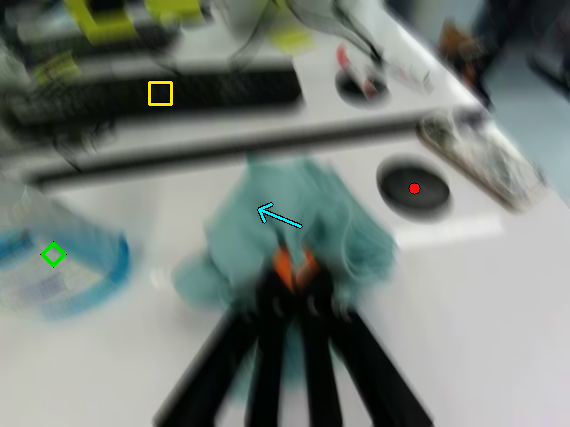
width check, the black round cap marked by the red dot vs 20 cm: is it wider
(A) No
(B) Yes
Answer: A
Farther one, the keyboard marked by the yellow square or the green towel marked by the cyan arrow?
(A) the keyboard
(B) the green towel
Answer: A
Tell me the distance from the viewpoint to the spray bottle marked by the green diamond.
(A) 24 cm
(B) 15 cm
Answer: B
